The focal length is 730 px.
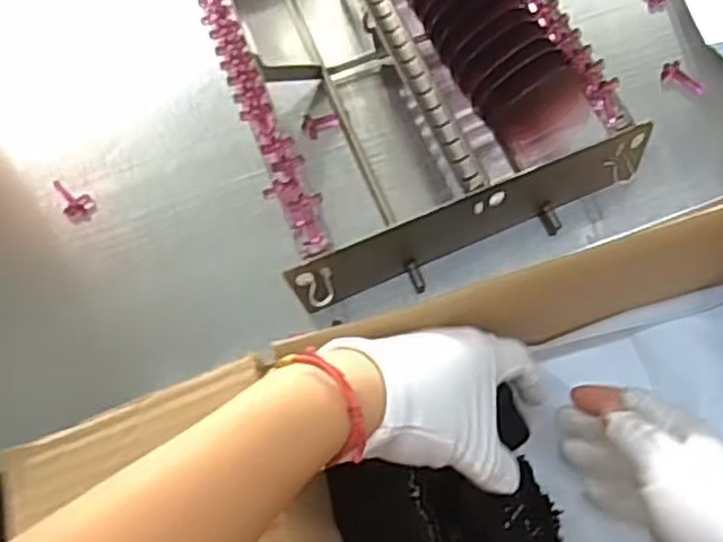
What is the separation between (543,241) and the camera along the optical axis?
1.376ft

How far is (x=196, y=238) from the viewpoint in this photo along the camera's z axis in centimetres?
45.5

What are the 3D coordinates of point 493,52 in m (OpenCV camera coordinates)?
(0.068, -0.112, 0.361)

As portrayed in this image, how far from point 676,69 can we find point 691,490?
10.82 inches

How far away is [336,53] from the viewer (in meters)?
0.604

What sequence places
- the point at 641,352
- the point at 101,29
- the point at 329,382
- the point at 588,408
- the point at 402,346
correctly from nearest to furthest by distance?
1. the point at 329,382
2. the point at 402,346
3. the point at 588,408
4. the point at 641,352
5. the point at 101,29

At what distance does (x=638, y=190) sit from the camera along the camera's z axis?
42.9cm

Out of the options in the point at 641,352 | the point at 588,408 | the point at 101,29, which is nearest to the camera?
the point at 588,408

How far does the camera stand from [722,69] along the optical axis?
441 mm

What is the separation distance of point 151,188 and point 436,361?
23.1cm

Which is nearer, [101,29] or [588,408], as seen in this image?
[588,408]

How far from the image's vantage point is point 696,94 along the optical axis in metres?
0.443

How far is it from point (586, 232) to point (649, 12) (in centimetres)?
17.9

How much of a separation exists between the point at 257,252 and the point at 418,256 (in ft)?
0.312

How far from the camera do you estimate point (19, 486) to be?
15.37 inches

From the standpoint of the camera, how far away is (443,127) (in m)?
0.392

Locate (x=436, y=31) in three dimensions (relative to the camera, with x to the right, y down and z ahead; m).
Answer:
(0.042, -0.131, 0.389)

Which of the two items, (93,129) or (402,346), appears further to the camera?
(93,129)

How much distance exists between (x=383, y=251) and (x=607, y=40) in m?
0.216

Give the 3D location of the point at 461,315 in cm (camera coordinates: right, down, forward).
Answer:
(5.4, 2.3, 38.0)

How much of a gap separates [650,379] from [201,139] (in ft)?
1.067

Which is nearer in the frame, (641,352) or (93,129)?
(641,352)

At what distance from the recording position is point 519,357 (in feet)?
1.280
